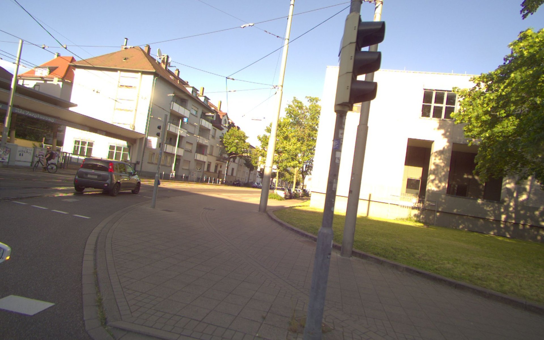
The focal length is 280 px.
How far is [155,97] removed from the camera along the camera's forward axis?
35270mm

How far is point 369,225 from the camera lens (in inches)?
549

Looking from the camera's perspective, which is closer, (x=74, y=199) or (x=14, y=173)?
(x=74, y=199)

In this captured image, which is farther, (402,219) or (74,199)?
(402,219)

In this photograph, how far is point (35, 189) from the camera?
10916 mm

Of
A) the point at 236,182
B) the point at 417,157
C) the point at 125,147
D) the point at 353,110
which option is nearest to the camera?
the point at 353,110

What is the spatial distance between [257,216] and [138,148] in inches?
1061

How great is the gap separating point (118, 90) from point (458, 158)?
3849 cm

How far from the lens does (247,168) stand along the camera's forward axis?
255 ft

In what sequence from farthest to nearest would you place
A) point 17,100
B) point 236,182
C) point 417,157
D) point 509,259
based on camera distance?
point 236,182 > point 417,157 > point 17,100 > point 509,259

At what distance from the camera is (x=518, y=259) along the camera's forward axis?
9.43 metres

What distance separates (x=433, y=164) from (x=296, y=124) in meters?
25.5

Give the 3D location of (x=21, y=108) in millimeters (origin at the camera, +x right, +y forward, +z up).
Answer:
(-19373, 21531, 5136)

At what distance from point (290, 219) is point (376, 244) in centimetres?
443

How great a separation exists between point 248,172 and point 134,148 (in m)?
45.5

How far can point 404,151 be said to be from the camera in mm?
22267

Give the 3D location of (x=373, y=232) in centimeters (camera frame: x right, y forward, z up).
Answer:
(413, 1149, -218)

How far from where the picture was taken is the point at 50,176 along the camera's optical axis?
1699 centimetres

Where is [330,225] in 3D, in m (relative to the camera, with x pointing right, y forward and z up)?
(2.50, 12.15, -1.98)

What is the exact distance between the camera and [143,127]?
34254 mm

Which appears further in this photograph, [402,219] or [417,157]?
[417,157]

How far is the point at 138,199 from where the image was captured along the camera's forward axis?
40.2 feet

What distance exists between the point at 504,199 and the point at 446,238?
40.6 feet
